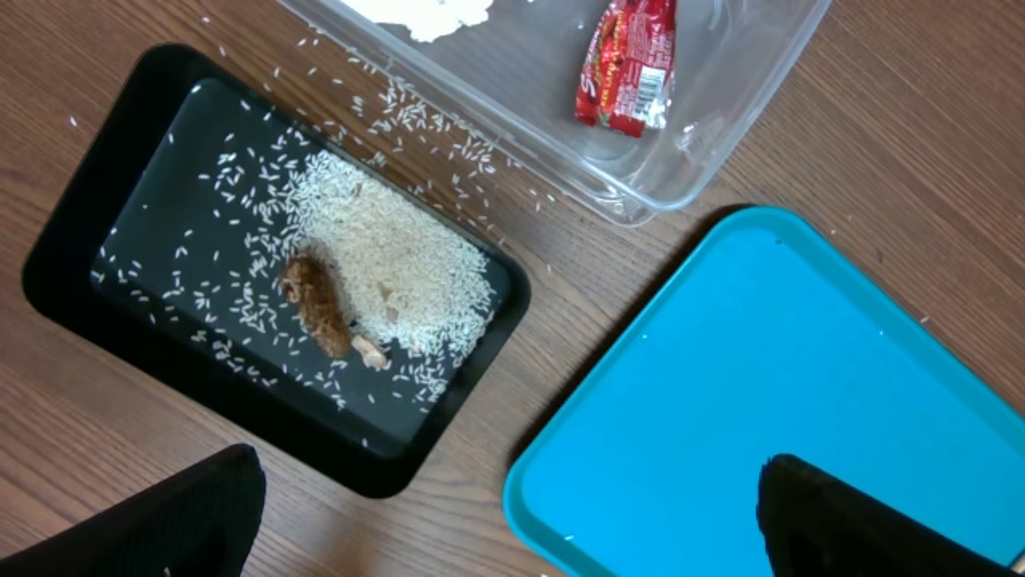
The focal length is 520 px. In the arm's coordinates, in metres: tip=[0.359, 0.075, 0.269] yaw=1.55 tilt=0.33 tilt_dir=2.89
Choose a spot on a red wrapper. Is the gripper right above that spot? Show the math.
Red wrapper: pixel (628, 64)
Where the gripper would land: (484, 287)
Offset right in the image ≈ 0.089 m
Offset up in the image ≈ 0.142 m
Image right, in the arm's axes = (cos(yaw), sin(yaw)) = (cos(1.55), sin(1.55)) = (0.021, 1.000)
Image up, in the arm's axes = (-sin(yaw), cos(yaw)) = (-1.000, 0.021)
Move = offset right · image right + offset up · image up = 0.089 · (0.021, 1.000) + 0.142 · (-1.000, 0.021) = (-0.140, 0.092) m
Target = tip + move = (0.359, 0.075) + (-0.140, 0.092) = (0.219, 0.167) m
Length of the move = √((-0.140)² + 0.092²) = 0.168 m
Lined up (within 0.02 m)? 0.168 ≥ 0.02, so no
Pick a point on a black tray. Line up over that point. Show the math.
Black tray: pixel (136, 199)
Where the gripper would land: (484, 287)
Offset right in the image ≈ -0.229 m
Offset up in the image ≈ 0.057 m
Image right, in the arm's axes = (cos(yaw), sin(yaw)) = (cos(1.55), sin(1.55)) = (0.021, 1.000)
Image up, in the arm's axes = (-sin(yaw), cos(yaw)) = (-1.000, 0.021)
Move = offset right · image right + offset up · image up = -0.229 · (0.021, 1.000) + 0.057 · (-1.000, 0.021) = (-0.062, -0.228) m
Target = tip + move = (0.359, 0.075) + (-0.062, -0.228) = (0.297, -0.153) m
Length of the move = √((-0.062)² + (-0.228)²) = 0.236 m
Already lined up (within 0.02 m)? 0.236 ≥ 0.02, so no
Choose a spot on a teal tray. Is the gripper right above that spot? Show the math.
Teal tray: pixel (771, 361)
Where the gripper would land: (484, 287)
Offset right in the image ≈ 0.213 m
Offset up in the image ≈ -0.056 m
Image right, in the arm's axes = (cos(yaw), sin(yaw)) = (cos(1.55), sin(1.55)) = (0.021, 1.000)
Image up, in the arm's axes = (-sin(yaw), cos(yaw)) = (-1.000, 0.021)
Move = offset right · image right + offset up · image up = 0.213 · (0.021, 1.000) + (-0.056) · (-1.000, 0.021) = (0.060, 0.212) m
Target = tip + move = (0.359, 0.075) + (0.060, 0.212) = (0.419, 0.287) m
Length of the move = √(0.060² + 0.212²) = 0.220 m
Lined up (within 0.02 m)? 0.220 ≥ 0.02, so no
